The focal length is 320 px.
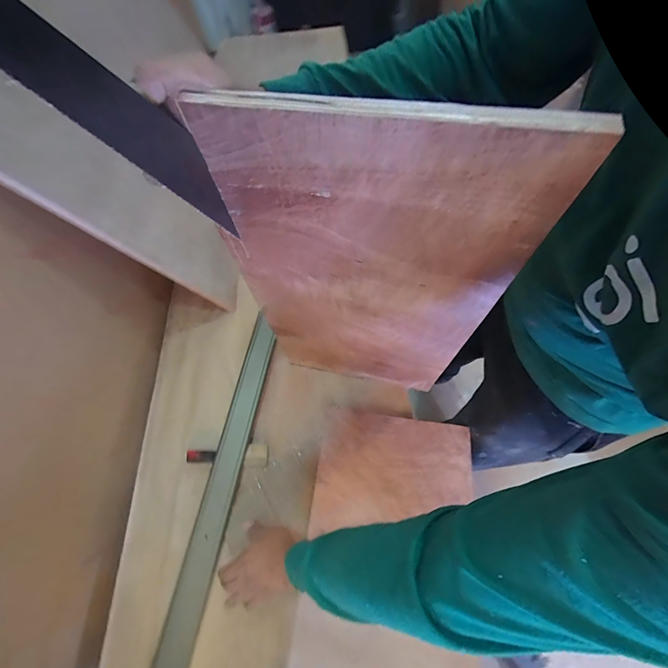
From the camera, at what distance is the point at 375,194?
27.7cm

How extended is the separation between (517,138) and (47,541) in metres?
0.897

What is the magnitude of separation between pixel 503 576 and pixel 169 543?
59.9 cm

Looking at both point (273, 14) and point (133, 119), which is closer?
point (133, 119)

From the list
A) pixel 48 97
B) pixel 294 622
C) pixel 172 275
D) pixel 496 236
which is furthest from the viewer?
pixel 172 275

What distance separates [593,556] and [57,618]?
2.763 ft

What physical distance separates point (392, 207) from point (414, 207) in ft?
0.064

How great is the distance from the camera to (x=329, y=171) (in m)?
0.267

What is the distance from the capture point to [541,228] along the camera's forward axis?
271mm

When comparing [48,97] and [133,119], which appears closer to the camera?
[48,97]

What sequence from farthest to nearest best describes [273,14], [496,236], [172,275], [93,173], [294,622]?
[273,14], [172,275], [294,622], [93,173], [496,236]

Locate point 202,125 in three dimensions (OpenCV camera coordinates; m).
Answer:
(-0.102, -0.162, 0.247)

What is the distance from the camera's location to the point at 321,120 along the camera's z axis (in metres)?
0.227

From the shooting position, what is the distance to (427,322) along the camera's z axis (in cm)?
45.3

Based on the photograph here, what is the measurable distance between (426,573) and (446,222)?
0.996ft

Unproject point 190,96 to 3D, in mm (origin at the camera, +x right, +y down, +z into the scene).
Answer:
(-104, -173, 232)

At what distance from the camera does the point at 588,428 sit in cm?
47.9

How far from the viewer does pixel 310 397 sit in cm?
75.6

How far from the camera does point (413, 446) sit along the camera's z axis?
26.47 inches

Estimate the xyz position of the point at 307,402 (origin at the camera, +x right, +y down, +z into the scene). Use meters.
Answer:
(-0.061, 0.160, 0.749)

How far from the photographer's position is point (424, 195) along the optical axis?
0.267m

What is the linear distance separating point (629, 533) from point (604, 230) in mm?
243

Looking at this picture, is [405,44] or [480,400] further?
[480,400]
